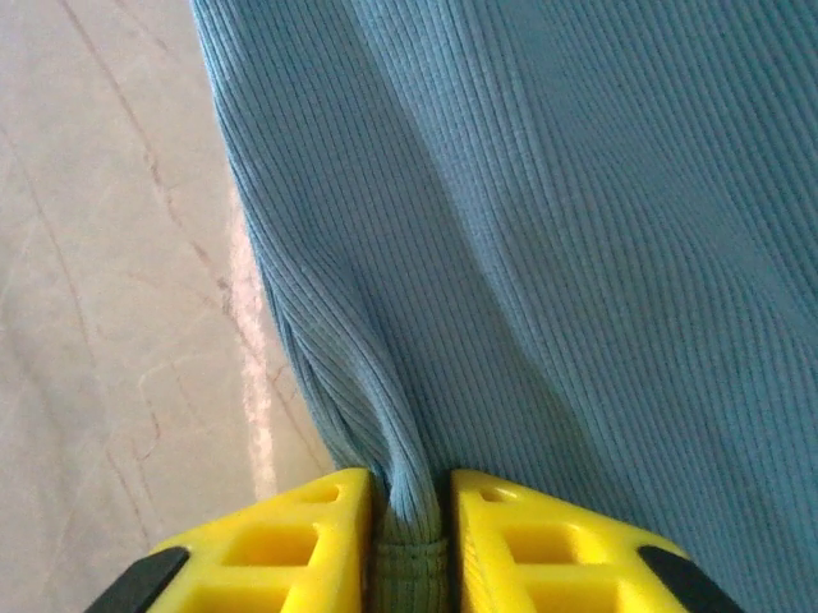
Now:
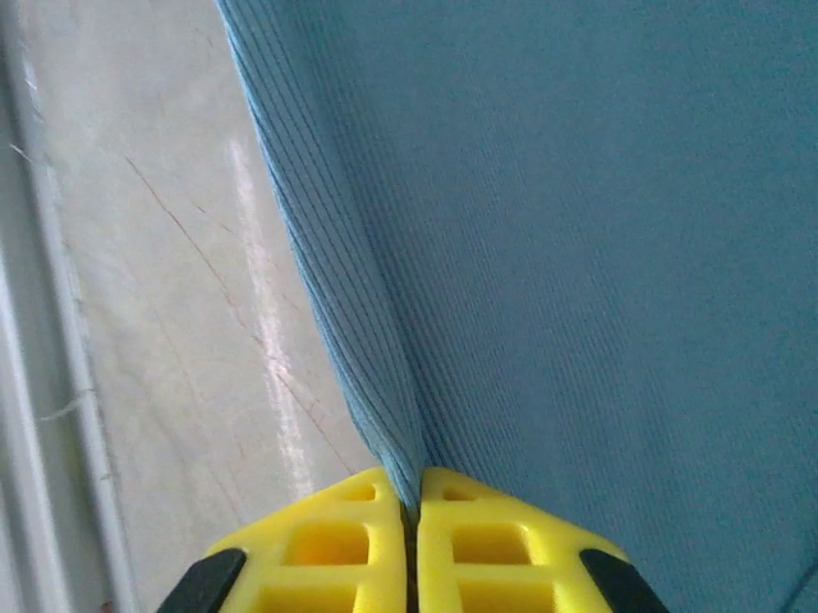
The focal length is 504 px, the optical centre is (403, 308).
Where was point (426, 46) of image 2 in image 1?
out of view
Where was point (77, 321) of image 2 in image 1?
out of view
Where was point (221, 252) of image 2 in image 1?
[151, 88]
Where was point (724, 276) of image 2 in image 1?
out of view
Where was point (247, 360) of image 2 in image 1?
[178, 284]
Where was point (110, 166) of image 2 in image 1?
out of view
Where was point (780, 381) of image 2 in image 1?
out of view
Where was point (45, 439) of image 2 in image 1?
out of view
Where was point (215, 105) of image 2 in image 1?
out of view
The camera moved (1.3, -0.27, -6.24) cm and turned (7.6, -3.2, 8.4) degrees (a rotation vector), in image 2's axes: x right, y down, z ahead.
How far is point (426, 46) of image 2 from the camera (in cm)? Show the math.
In image 1: out of view, so can't triangulate
Depth ≈ 14.1 cm
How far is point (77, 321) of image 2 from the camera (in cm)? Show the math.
In image 1: out of view, so can't triangulate
Depth ≈ 16.4 cm
